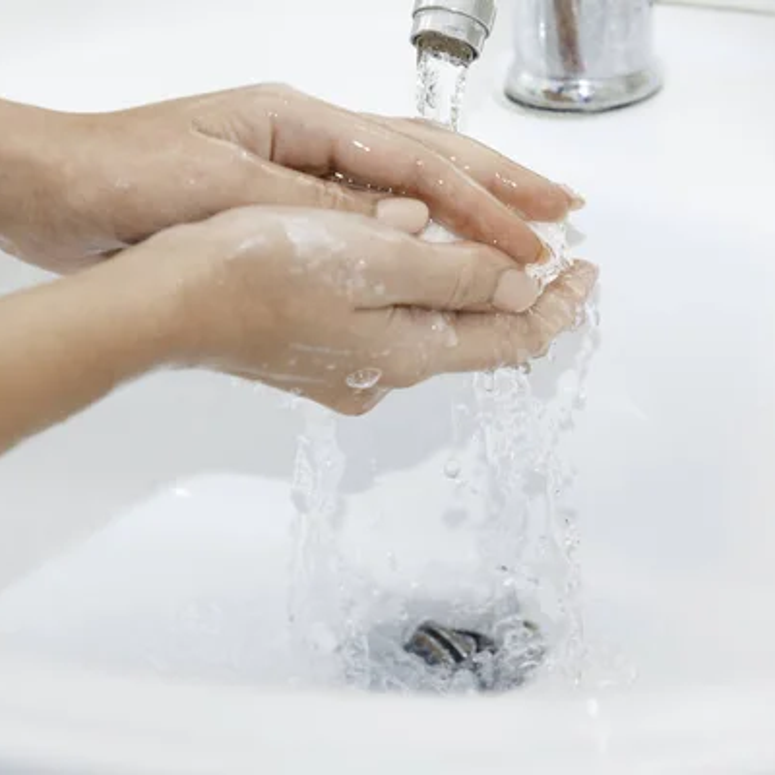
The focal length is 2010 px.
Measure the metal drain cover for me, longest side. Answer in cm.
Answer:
6.0
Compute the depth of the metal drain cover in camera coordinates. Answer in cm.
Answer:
87.4
